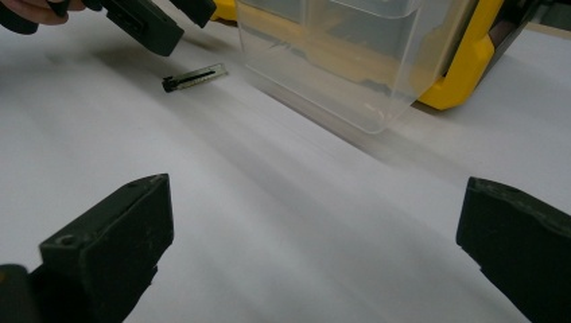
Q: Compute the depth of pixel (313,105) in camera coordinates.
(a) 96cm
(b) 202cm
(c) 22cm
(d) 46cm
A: (c) 22cm
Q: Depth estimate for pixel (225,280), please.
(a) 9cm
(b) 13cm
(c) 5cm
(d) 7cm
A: (b) 13cm
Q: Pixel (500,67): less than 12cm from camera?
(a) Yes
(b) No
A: (b) No
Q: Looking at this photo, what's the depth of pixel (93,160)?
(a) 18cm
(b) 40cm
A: (a) 18cm
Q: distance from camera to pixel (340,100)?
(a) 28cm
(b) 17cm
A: (b) 17cm
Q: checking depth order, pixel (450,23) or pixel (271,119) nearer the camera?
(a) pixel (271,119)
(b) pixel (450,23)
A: (b) pixel (450,23)
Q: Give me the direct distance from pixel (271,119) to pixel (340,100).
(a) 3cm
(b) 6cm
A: (b) 6cm
